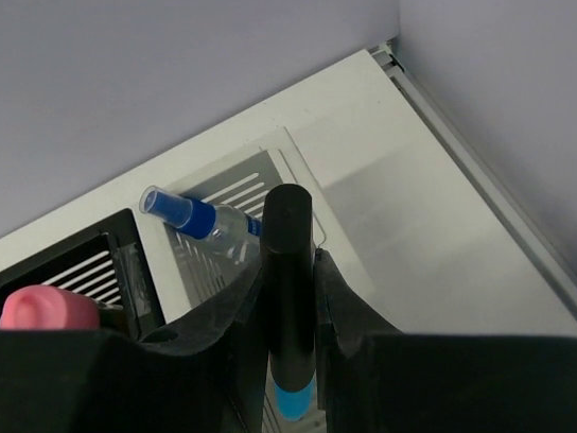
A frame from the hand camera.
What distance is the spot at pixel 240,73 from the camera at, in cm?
39.4 cm
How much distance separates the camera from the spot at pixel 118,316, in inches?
10.1 in
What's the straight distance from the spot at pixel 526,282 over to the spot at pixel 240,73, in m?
0.305 m
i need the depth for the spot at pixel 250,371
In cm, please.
9.7 cm
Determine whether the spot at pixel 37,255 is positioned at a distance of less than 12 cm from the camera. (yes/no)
no
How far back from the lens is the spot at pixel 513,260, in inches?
12.3 in
